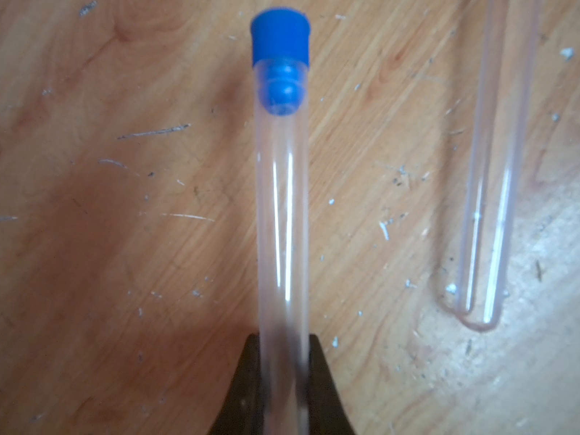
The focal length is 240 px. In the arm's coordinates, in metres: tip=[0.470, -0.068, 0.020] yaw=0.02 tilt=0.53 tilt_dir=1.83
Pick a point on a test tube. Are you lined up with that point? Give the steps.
Test tube: pixel (511, 17)
Where the gripper would land: (290, 345)
Offset right in the picture ≈ 0.084 m
Offset up in the picture ≈ 0.118 m
Picture right, in the arm's axes = (cos(yaw), sin(yaw)) = (cos(0.02), sin(0.02)) = (1.000, 0.020)
Picture up, in the arm's axes = (-sin(yaw), cos(yaw)) = (-0.020, 1.000)
Move = offset right × picture right + offset up × picture up = 0.084 × (1.000, 0.020) + 0.118 × (-0.020, 1.000) = (0.082, 0.120) m
Target = tip + move = (0.470, -0.068) + (0.082, 0.120) = (0.552, 0.052) m
Length of the move = √(0.082² + 0.120²) = 0.145 m
Lined up (within 0.02 m)? 0.145 ≥ 0.02, so no
